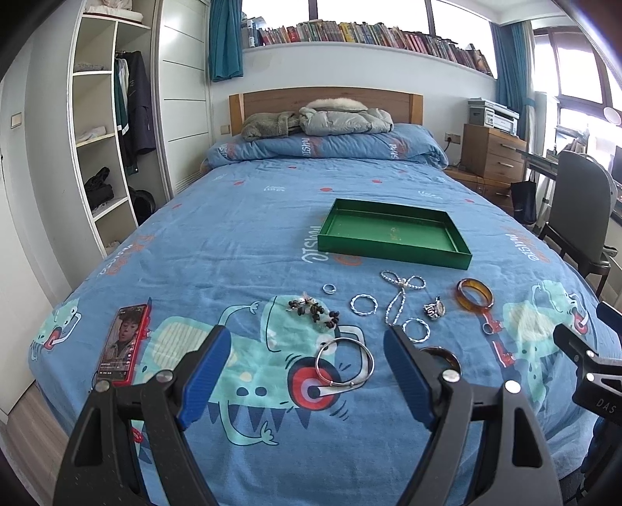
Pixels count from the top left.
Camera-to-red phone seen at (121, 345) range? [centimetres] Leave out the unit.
27.6

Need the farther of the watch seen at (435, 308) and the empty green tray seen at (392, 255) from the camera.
empty green tray

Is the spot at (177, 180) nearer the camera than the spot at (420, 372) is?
No.

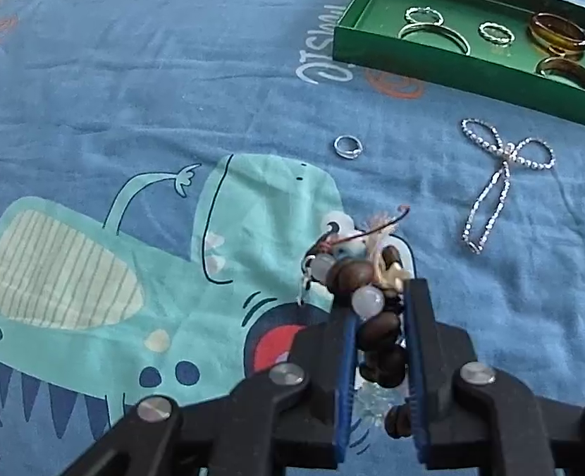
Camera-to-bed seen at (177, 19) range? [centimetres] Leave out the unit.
41.2

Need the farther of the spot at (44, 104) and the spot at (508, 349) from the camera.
spot at (44, 104)

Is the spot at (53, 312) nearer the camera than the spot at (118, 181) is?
Yes.

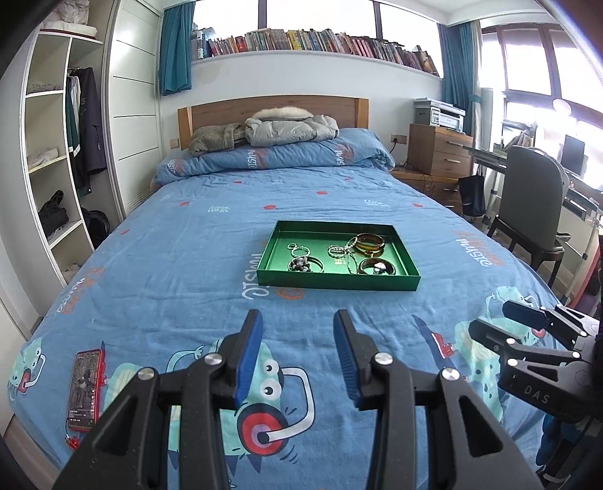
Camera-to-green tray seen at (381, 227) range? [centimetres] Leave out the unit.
56.8

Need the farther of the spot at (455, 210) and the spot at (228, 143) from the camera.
spot at (455, 210)

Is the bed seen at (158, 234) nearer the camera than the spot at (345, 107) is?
Yes.

